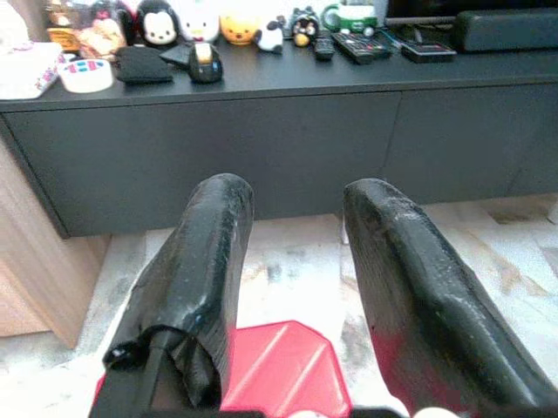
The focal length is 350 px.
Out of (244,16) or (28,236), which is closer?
(28,236)

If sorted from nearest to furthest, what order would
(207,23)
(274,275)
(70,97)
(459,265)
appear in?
(459,265) < (70,97) < (207,23) < (274,275)

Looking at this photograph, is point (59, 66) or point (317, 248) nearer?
point (59, 66)

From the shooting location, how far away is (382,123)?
0.782 meters

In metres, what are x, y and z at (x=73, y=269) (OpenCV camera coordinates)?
(-0.513, 0.173, 0.899)

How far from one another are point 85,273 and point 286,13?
3.010 ft

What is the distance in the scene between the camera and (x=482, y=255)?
1.088 metres

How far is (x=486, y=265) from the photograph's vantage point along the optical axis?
1.059 meters

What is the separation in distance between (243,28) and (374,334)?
950 millimetres

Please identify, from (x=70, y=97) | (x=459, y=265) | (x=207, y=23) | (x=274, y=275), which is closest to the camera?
(x=459, y=265)

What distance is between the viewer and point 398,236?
6.5cm

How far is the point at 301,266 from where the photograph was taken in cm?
108.0

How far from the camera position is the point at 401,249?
6.3cm

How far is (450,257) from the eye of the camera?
0.200 feet

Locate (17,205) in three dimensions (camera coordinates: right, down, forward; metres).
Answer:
(-0.521, 0.008, 0.714)

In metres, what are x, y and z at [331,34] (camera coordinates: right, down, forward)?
(0.159, -0.455, 0.944)

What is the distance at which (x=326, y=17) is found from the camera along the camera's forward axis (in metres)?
0.985

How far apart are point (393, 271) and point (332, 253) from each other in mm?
1074

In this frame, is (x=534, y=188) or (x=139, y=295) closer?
(x=139, y=295)

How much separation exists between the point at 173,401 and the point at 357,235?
0.172ft

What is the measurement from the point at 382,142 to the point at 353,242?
30.53 inches

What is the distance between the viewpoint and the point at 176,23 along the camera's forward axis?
0.896 meters

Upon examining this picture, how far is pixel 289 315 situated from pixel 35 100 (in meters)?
0.756
